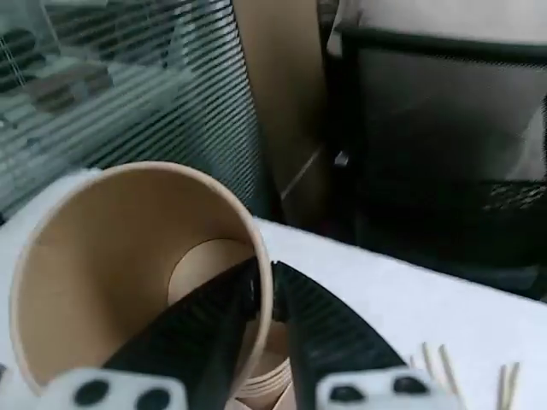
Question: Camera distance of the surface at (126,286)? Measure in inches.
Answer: 6.8 in.

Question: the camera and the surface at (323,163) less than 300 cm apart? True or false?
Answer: True.

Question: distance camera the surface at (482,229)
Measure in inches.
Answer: 29.8 in.

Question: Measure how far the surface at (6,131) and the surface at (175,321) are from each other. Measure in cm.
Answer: 76.6 cm.

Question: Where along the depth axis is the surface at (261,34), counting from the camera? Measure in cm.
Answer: 106.3 cm.

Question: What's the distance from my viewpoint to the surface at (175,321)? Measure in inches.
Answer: 3.8 in.

